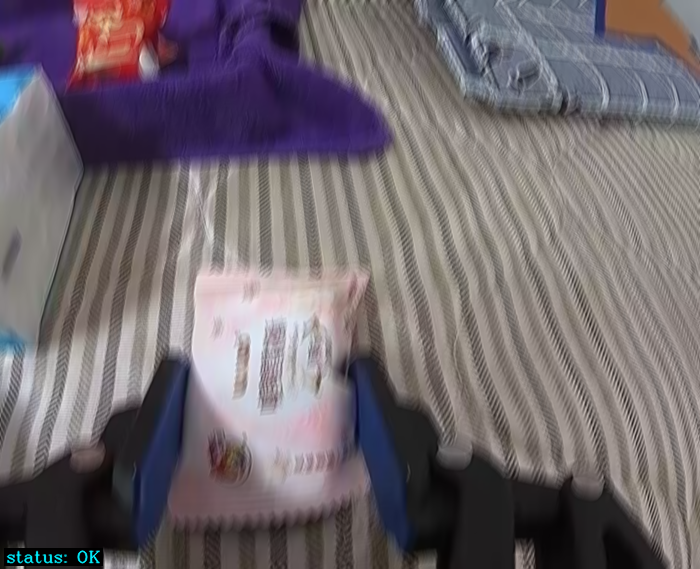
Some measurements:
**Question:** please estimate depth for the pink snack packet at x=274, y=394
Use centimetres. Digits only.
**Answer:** 10.6

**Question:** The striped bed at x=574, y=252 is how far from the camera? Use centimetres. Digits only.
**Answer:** 16.8

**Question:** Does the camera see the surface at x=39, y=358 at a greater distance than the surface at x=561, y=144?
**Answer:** No

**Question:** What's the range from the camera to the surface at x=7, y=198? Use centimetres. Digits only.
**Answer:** 10.3

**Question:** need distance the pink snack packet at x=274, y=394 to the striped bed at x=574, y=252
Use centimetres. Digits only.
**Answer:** 12.9

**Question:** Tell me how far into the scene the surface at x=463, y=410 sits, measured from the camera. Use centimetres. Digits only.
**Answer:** 12.8

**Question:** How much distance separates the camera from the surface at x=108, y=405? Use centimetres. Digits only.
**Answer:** 11.5

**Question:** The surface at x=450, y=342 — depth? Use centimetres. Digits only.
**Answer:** 14.0

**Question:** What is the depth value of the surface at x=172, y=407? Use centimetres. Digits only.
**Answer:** 9.3

